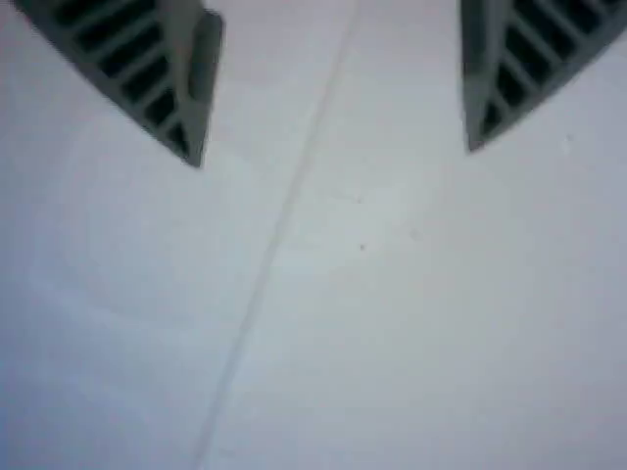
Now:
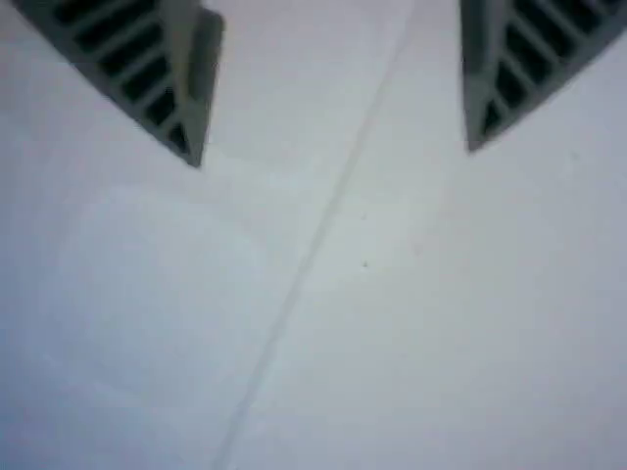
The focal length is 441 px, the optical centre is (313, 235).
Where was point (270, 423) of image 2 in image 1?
[270, 423]
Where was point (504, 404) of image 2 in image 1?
[505, 404]
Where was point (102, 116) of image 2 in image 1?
[102, 116]
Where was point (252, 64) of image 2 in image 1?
[251, 63]
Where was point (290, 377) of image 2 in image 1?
[290, 377]
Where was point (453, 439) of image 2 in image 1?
[454, 439]
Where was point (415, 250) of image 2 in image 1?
[415, 248]
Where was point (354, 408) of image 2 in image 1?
[354, 408]
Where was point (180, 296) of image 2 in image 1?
[180, 295]
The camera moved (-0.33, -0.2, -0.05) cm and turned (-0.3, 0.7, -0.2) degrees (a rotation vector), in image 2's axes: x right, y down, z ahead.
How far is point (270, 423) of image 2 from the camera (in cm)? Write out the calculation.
Match in image 1: (270, 423)
Lens distortion: small
Without the rotation = (270, 423) rotated by (0.3, -0.7, 0.2) degrees = (264, 420)
Parallax in x = 264 − 270 = -6 px, too small to triangulate
Depth by eye ≈ 26.1 cm
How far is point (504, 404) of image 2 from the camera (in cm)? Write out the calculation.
Match in image 1: (505, 404)
Lens distortion: small
Without the rotation = (505, 404) rotated by (0.3, -0.7, 0.2) degrees = (498, 401)
Parallax in x = 498 − 504 = -6 px, too small to triangulate
Depth by eye ≈ 26.0 cm
